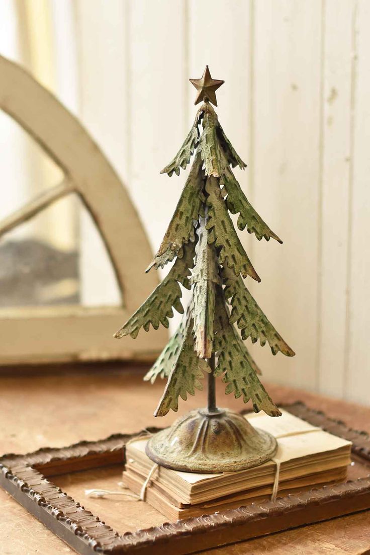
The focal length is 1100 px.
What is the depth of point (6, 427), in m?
1.09
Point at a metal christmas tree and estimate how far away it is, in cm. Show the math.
Position in the image: (209, 307)
Endpoints: (207, 66), (209, 471)
Size in pixels = sqrt((209 - 207)**2 + (471 - 66)**2) = 405 px
Actual size ~ 32.9 cm
Distance = focal length * actual size / size in pixels = 1100 * 32.9 / 405 = 89.4 cm
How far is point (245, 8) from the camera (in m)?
1.24
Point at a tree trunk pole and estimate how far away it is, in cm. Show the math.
Position in the image: (212, 386)
Endpoints: (212, 353), (212, 411)
Size in pixels = 411 - 353 = 58 px
Actual size ~ 4.9 cm
Distance = focal length * actual size / size in pixels = 1100 * 4.9 / 58 = 92.9 cm
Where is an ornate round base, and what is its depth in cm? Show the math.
Position in the image: (211, 443)
Endpoints: (147, 444), (275, 442)
Size in pixels = sqrt((275 - 147)**2 + (444 - 442)**2) = 128 px
Actual size ~ 10.6 cm
Distance = focal length * actual size / size in pixels = 1100 * 10.6 / 128 = 91.1 cm
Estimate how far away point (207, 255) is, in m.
0.89
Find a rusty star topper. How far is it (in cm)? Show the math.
Position in the image: (206, 87)
Endpoints: (206, 98), (207, 65)
Size in pixels = sqrt((207 - 206)**2 + (98 - 65)**2) = 33 px
Actual size ~ 2.6 cm
Distance = focal length * actual size / size in pixels = 1100 * 2.6 / 33 = 86.7 cm
